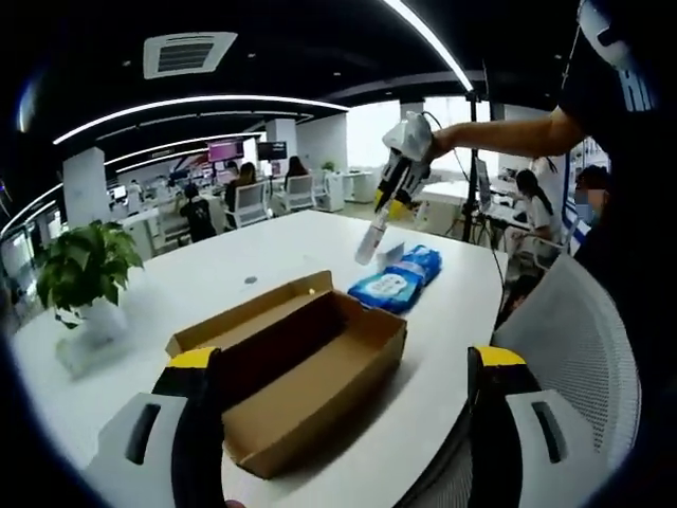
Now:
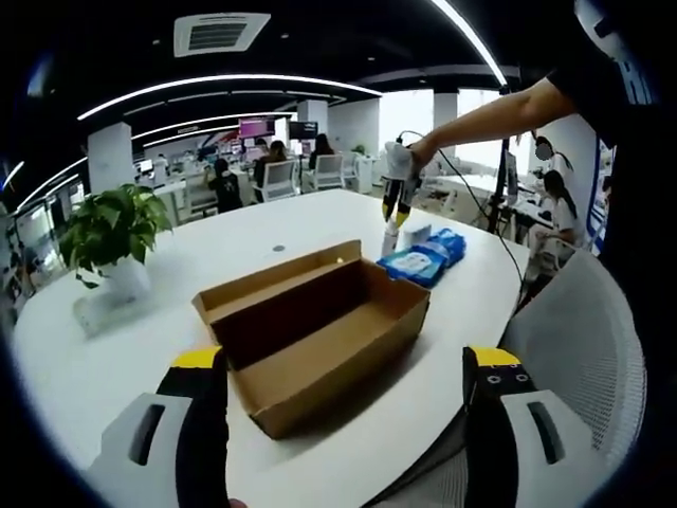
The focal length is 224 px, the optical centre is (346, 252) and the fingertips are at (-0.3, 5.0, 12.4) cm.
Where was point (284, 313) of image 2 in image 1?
[259, 353]
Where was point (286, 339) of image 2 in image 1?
[265, 378]
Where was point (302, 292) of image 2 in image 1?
[276, 329]
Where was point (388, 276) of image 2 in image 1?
[361, 307]
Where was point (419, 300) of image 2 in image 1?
[396, 329]
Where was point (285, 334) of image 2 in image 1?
[263, 374]
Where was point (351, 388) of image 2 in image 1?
[336, 424]
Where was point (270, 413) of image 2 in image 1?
[256, 458]
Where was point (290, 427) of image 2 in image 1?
[279, 467]
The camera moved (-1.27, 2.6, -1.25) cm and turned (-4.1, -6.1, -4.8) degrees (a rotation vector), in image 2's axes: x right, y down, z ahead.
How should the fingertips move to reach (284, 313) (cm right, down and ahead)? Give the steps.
In image 1: (259, 353)
Lens distortion: too large to triangulate
Depth ≈ 32.9 cm
Right of the camera ≈ -9.7 cm
Down from the camera ≈ 9.5 cm
Offset = (right, down, depth) - fingertips = (-9.7, 9.5, 32.9) - (-0.3, 5.0, 12.4) = (-9.4, 4.5, 20.5) cm
Between the fingers? no
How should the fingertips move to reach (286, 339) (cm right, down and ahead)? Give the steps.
In image 1: (265, 378)
Lens distortion: too large to triangulate
Depth ≈ 33.8 cm
Right of the camera ≈ -9.8 cm
Down from the camera ≈ 14.2 cm
Offset = (right, down, depth) - fingertips = (-9.8, 14.2, 33.8) - (-0.3, 5.0, 12.4) = (-9.5, 9.2, 21.4) cm
Between the fingers? no
